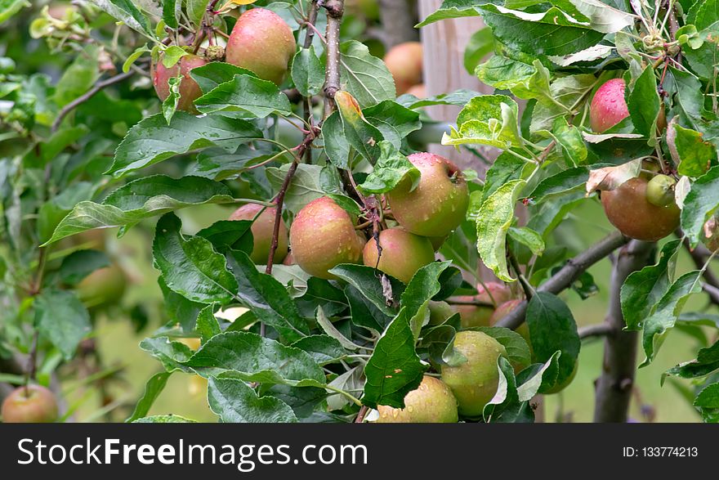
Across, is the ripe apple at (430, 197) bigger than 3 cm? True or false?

True

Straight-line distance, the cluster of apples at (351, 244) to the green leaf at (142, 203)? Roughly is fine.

It's about 20 cm.

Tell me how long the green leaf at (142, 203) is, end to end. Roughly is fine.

Best guess, 17 cm.

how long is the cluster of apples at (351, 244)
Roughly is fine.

I'd put the cluster of apples at (351, 244) at 19 cm.

